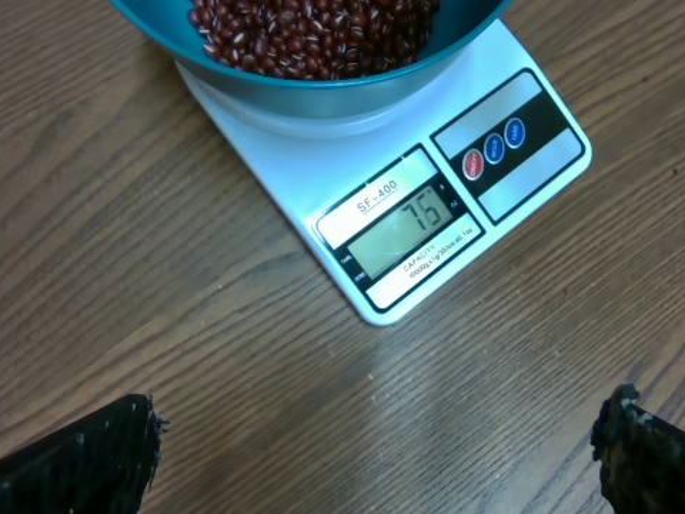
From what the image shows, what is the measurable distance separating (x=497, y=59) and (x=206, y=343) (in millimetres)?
205

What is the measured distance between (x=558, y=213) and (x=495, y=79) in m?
0.079

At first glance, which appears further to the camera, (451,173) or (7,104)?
(7,104)

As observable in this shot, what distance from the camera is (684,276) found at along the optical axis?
0.785 feet

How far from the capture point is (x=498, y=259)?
24.0 cm

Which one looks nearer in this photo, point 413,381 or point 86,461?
point 86,461

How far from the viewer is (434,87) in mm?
229

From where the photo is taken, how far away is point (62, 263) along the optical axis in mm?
237

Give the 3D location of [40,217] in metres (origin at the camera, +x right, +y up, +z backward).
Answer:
(-0.148, 0.019, -0.241)

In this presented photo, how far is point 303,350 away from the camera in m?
0.232

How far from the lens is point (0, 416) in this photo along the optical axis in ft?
0.741

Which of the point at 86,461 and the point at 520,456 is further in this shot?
the point at 520,456

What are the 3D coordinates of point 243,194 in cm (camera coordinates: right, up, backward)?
(-5.0, 3.2, -24.4)

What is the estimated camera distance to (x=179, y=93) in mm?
252

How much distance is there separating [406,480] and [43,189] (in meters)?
0.230

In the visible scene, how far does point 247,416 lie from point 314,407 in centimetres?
3.2

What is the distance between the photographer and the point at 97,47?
25.6 cm
